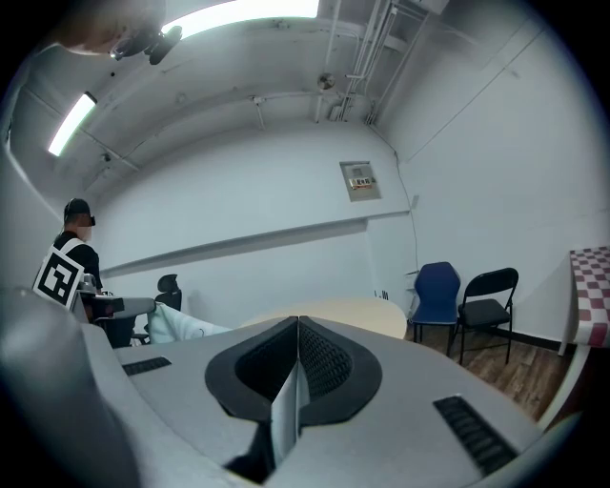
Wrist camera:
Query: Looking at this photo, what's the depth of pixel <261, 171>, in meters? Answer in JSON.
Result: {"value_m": 1.485}
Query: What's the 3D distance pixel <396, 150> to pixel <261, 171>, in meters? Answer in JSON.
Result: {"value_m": 1.787}
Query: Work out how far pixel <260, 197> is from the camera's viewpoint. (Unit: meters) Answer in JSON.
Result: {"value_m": 1.453}
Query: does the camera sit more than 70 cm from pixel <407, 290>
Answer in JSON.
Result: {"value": true}
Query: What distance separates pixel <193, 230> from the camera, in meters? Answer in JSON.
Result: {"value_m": 1.368}
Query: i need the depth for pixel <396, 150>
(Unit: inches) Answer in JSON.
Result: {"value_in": 60.5}
